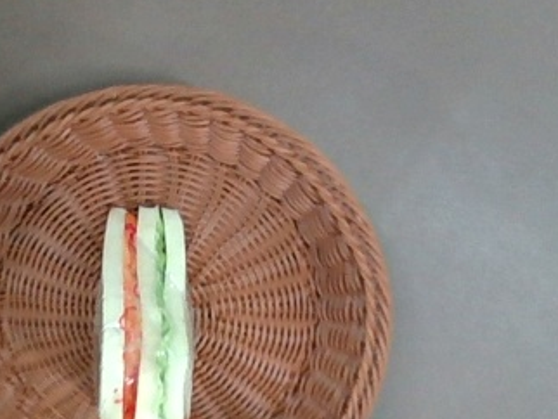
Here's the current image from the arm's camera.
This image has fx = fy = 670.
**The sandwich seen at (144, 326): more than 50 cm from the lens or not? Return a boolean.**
False

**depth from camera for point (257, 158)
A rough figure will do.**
42 cm.

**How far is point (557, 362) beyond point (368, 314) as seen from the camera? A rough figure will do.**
8 cm.

